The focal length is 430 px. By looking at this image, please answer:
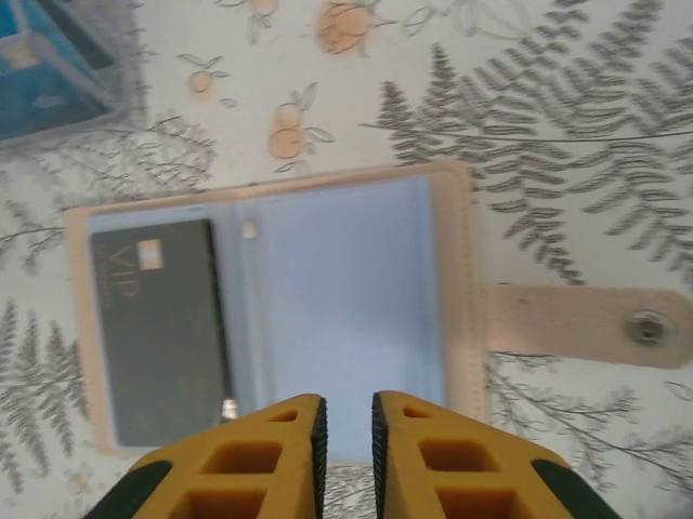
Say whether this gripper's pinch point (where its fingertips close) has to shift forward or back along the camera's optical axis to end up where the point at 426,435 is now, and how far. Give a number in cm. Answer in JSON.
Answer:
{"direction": "back", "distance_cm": 2.2}

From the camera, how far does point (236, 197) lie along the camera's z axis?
157 millimetres

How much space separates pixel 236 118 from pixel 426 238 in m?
0.084

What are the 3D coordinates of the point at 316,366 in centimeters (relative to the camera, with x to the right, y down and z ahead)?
(-1.1, 3.8, 15.1)

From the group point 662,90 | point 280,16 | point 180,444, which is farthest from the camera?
point 280,16

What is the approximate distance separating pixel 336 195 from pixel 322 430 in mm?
85

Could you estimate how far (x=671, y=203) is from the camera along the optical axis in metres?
0.126

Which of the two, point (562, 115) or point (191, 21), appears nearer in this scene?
point (562, 115)

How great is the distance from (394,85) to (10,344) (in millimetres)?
204

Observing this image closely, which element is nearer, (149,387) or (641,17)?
(641,17)

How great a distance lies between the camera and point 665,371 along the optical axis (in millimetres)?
130

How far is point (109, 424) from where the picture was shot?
0.601ft

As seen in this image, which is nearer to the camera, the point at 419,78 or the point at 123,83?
the point at 419,78

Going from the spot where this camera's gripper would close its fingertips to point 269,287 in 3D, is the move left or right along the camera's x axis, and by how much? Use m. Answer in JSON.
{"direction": "left", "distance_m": 0.029}

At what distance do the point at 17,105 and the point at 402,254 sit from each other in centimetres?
15.5

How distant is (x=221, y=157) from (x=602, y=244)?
0.135m

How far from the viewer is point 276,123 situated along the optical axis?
0.156m

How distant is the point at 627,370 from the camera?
13.2 centimetres

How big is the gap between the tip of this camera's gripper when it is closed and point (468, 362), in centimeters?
6.2

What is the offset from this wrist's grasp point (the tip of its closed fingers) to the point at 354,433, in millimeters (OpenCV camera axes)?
(2, 28, 58)

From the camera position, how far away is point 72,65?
14.4 centimetres

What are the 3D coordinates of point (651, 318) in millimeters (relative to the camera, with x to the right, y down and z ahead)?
(93, 18, 130)

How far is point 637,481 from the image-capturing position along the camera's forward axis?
0.439 ft

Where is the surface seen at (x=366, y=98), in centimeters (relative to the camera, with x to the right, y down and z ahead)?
(0.7, -5.5, 14.7)

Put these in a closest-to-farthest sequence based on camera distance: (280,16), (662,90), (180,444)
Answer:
(180,444) < (662,90) < (280,16)

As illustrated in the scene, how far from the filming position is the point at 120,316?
0.168 metres

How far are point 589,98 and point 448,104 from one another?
4.2 centimetres
